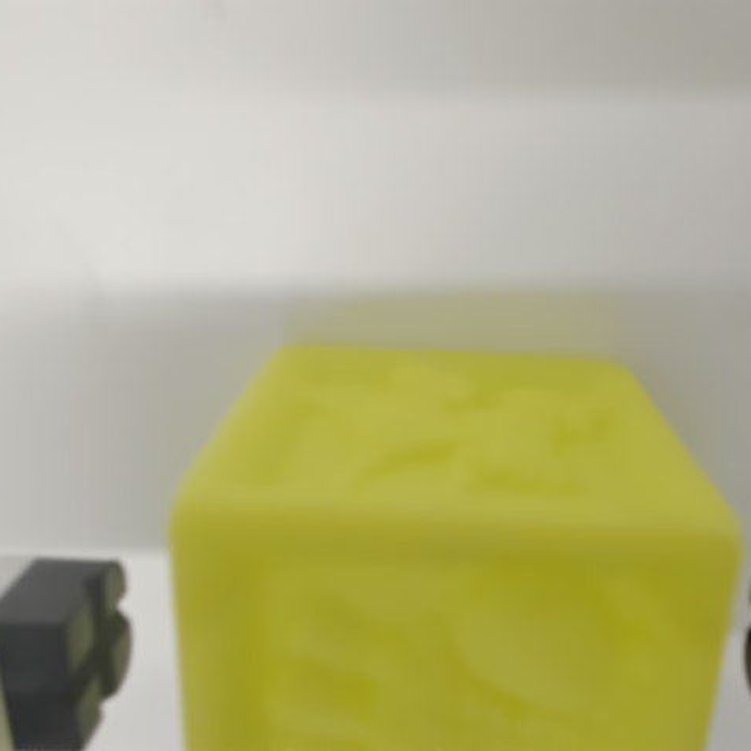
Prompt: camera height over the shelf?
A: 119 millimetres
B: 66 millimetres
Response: A: 119 millimetres

